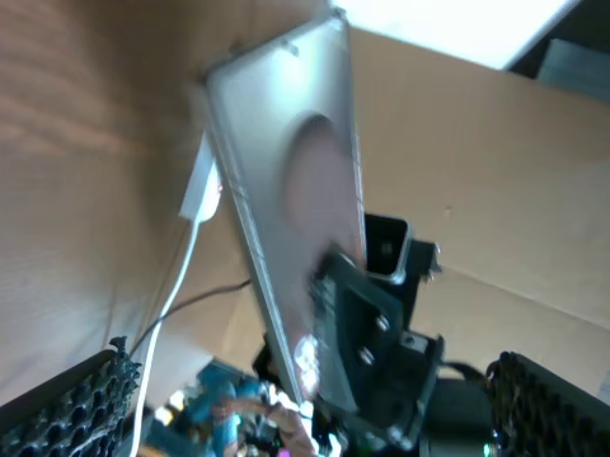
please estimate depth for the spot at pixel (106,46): 11.9 inches.
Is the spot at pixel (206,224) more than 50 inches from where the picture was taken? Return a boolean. False
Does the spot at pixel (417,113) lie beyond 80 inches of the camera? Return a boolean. False
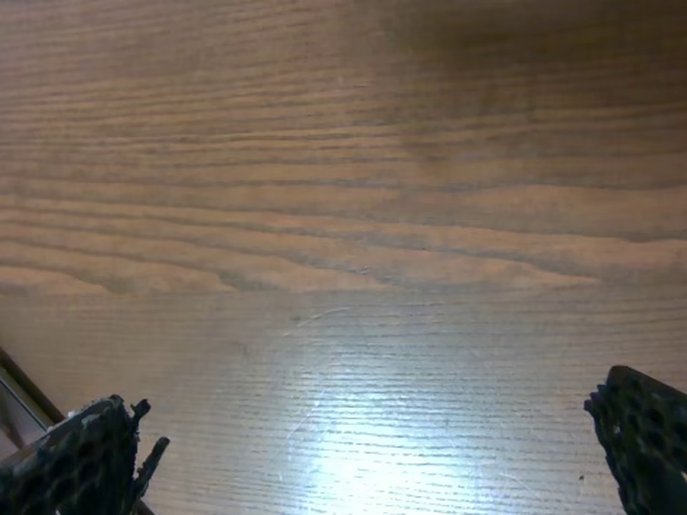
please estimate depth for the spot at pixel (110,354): 11.7 inches.
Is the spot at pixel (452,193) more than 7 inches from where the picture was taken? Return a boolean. True
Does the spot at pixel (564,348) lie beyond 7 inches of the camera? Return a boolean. True
